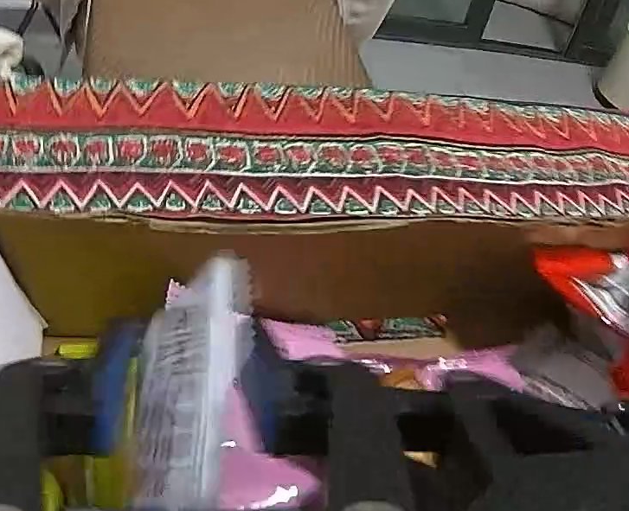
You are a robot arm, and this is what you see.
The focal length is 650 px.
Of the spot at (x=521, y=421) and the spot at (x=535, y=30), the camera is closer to the spot at (x=521, y=421).
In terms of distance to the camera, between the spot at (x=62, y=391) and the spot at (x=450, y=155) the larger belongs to the spot at (x=450, y=155).
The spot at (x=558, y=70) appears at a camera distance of 83.5 inches.
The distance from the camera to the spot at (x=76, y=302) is 8.6 inches.
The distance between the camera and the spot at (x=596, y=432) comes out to 3.3 inches.
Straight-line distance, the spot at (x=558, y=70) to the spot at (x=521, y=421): 90.3 inches.
